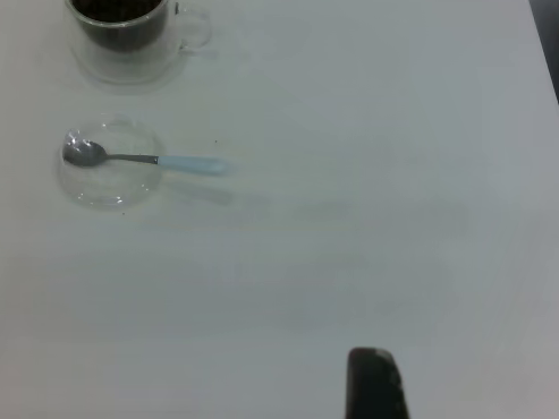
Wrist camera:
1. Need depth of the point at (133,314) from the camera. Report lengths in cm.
49 centimeters
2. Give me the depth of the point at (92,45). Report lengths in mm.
585 millimeters
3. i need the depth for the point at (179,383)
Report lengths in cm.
47 centimeters
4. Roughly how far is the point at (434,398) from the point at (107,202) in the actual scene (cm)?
28 centimeters
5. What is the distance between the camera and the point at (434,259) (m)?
0.53 meters
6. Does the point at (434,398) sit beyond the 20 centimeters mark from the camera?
yes
